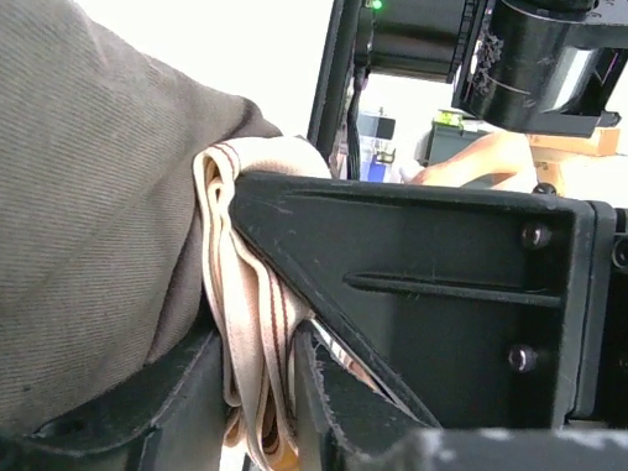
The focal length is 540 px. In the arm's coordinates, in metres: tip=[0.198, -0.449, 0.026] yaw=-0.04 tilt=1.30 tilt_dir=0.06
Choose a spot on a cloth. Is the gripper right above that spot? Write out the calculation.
Cloth: pixel (258, 310)
Spot straight below the gripper: (258, 328)
Offset right in the image ≈ -0.007 m
Offset up in the image ≈ 0.016 m
Image right, in the arm's axes = (cos(yaw), sin(yaw)) = (cos(-0.04), sin(-0.04)) = (0.999, -0.040)
Image up, in the arm's axes = (-sin(yaw), cos(yaw)) = (0.040, 0.999)
Move = offset right × image right + offset up × image up = -0.007 × (0.999, -0.040) + 0.016 × (0.040, 0.999) = (-0.006, 0.016) m
Target = tip + move = (0.198, -0.449) + (-0.006, 0.016) = (0.192, -0.433) m
Length of the move = √((-0.006)² + 0.016²) = 0.017 m
Lined up (within 0.02 m)? 0.017 < 0.02, so yes
